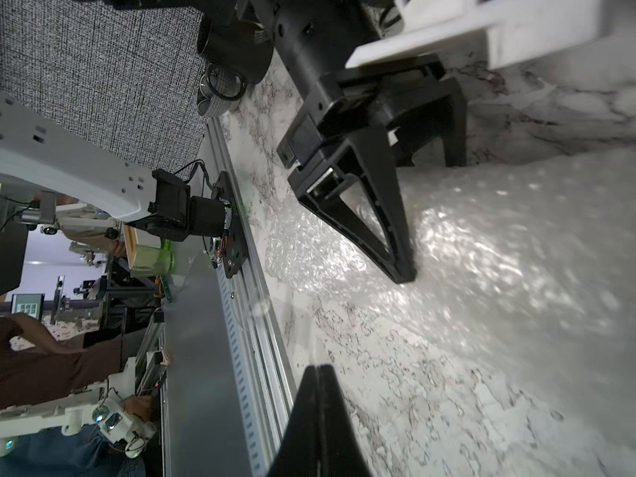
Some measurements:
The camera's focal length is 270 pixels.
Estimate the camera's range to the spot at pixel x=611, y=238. That's 0.093 meters.
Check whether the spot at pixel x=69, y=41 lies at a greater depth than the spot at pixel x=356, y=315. yes
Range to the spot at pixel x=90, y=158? That's 0.304 meters.
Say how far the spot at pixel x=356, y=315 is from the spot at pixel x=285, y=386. Approximately 0.137 meters.
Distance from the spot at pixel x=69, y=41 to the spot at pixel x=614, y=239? Estimated: 0.724 meters.
